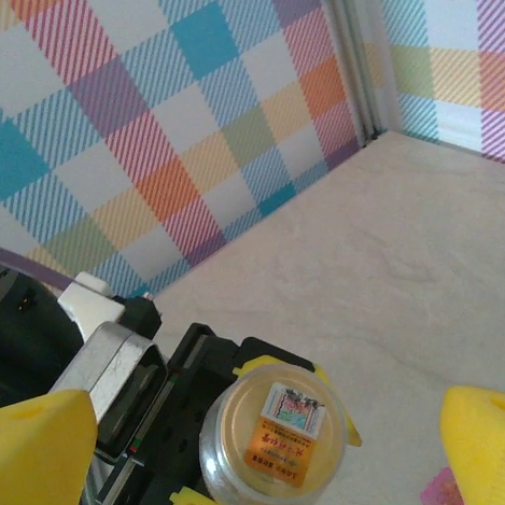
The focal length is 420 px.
Ignoring sideways offset, the bottle seen at (272, 433) is ahead of the fingertips along the gripper's axis by 1.3 in.
The end effector points straight at the bottle seen at (272, 433) after shifting 0.1 in right and 1.8 in down.
